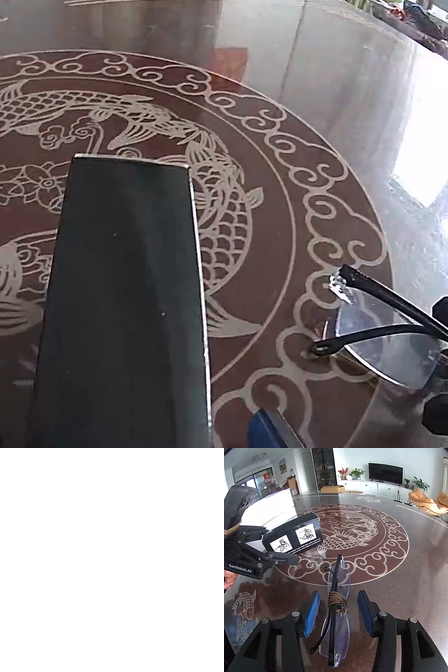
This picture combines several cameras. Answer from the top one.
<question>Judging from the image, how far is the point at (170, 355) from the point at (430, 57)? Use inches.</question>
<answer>My estimate is 26.5 inches.</answer>
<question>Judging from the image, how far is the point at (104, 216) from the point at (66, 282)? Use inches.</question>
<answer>My estimate is 0.8 inches.</answer>
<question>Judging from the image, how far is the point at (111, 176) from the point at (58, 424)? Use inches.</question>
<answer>My estimate is 2.6 inches.</answer>
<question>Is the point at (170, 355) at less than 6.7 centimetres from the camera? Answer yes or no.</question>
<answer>No.</answer>
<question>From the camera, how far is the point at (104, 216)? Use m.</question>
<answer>The point at (104, 216) sits about 0.105 metres away.</answer>
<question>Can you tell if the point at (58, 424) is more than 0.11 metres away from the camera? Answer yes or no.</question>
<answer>No.</answer>
